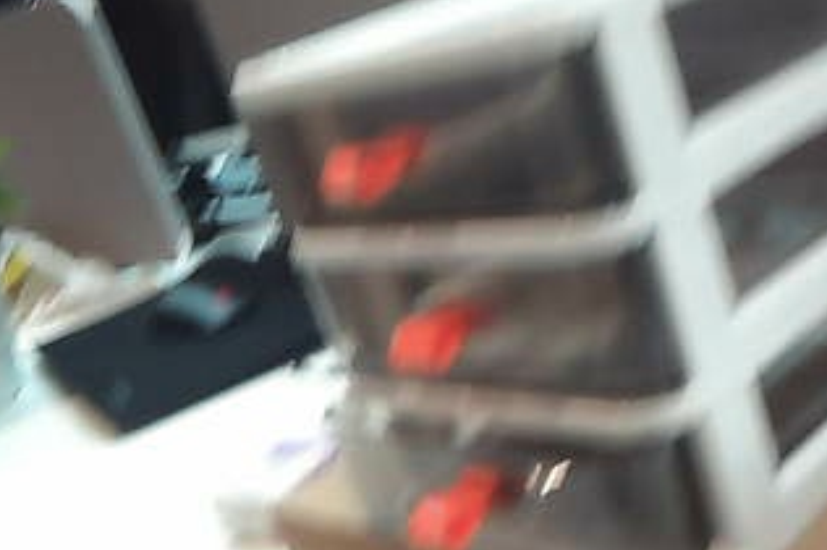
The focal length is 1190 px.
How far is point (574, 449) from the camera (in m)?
0.314
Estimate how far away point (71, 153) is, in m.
1.464
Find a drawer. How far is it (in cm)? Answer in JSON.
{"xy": [503, 140], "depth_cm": 28.3}
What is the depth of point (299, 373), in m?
0.891
